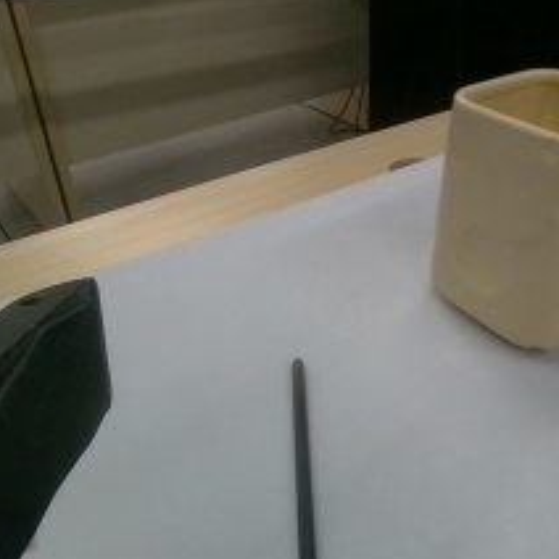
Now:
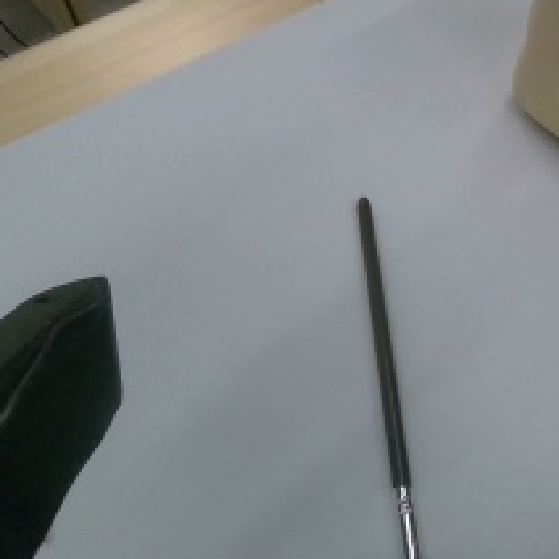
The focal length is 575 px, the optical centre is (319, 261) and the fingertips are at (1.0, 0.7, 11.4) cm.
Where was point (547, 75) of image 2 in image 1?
[452, 262]
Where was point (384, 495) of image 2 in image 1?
out of view
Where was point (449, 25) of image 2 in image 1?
[382, 230]
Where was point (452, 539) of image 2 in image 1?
out of view
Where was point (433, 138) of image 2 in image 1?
[364, 314]
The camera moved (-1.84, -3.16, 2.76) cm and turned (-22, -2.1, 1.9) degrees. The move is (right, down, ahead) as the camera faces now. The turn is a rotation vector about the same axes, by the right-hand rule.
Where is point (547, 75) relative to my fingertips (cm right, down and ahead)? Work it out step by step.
Match in image 1: (452, 262)
Lens distortion: small
Without the rotation = (452, 262) rotated by (22, 2.1, -1.9) degrees = (482, 23)
Disparity in x = 482 - 547 = -65 px
Pixels from centre = 482 - 319 = 163 px
Depth = (focal length * move right - pixels from centre * move ahead) / disparity = (575 * (-1.84) - 163 * 2.76) / (-65) = (-1058 - 449.88) / (-65) = -1507.88 / (-65) = 23.2 cm
Right of the camera = (x - centre x) * depth / focal length = (547 - 319) * 23.2 / 575 = 9.2 cm
Down from the camera = (y - centre y) * depth / focal length = (75 - 261) * 23.2 / 575 = -7.5 cm
Offset = (right, down, depth) - fingertips = (9.2, -7.5, 23.2) - (1.0, 0.7, 11.4) = (8.2, -8.2, 11.8) cm
Between the fingers? no
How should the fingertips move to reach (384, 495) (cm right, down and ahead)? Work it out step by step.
Match in image 1: out of view, so can't triangulate
Estimated depth ≈ 17.7 cm
Right of the camera = (x - centre x) * depth / focal length = (384 - 319) * 17.7 / 575 = 2.0 cm
Down from the camera = (y - centre y) * depth / focal length = (495 - 261) * 17.7 / 575 = 7.2 cm
Offset = (right, down, depth) - fingertips = (2.0, 7.2, 17.7) - (1.0, 0.7, 11.4) = (1.0, 6.5, 6.3) cm
Between the fingers? no
